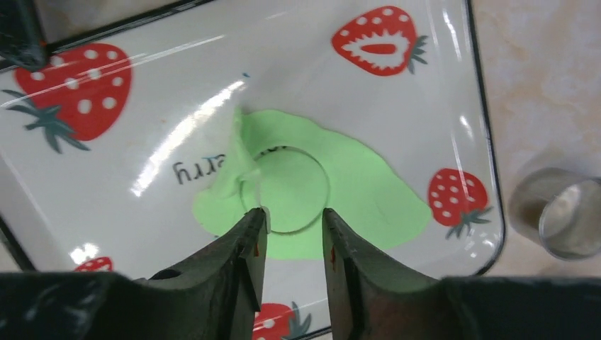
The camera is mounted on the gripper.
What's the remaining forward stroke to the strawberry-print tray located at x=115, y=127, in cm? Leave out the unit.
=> 8.1
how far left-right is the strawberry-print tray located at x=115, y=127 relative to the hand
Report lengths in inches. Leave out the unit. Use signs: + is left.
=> 4.9
